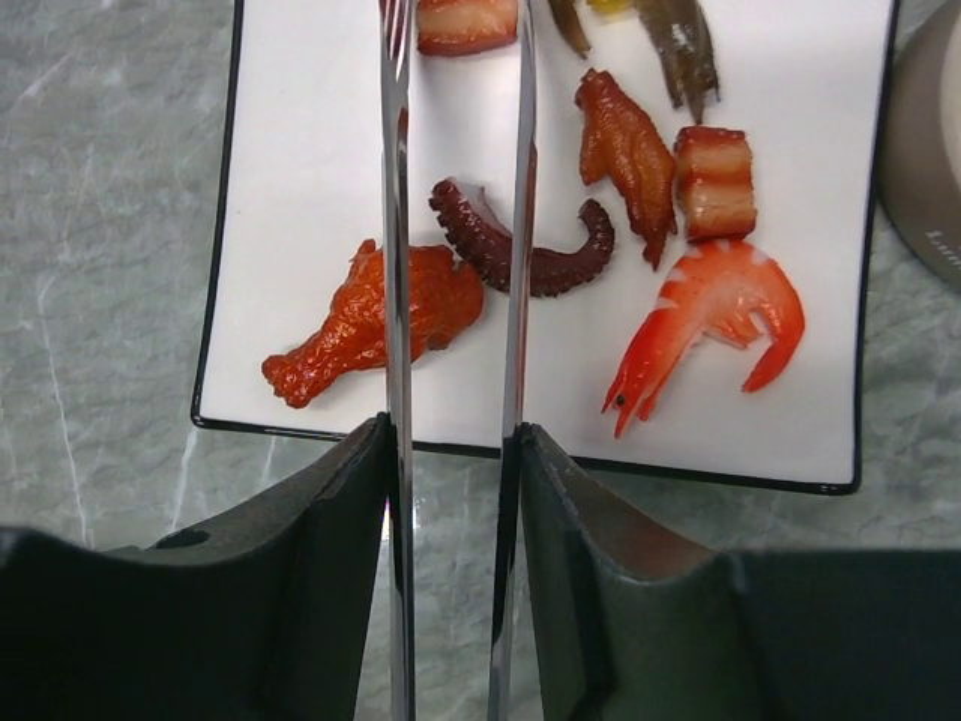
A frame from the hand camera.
Input: If the shrimp gets towed away from the middle of the image, which side goes first, left or right?
Output: Right
Input: If this photo were turned upside down, which would then appear lower in it: the orange drumstick or the pork cube at <713, 181>?
Output: The pork cube
Input: Reading the image from its top edge downward, does the pork cube at <713, 181> come after the shrimp?
Output: No
Input: In image terms, which way, right or left, should the gripper shift to go from the shrimp over to the orange drumstick?
Output: Left
Input: If a laser dot intended for the pork cube at <713, 181> fell on the orange drumstick, would the dot be off to the right or left of where it should be?
Output: Left
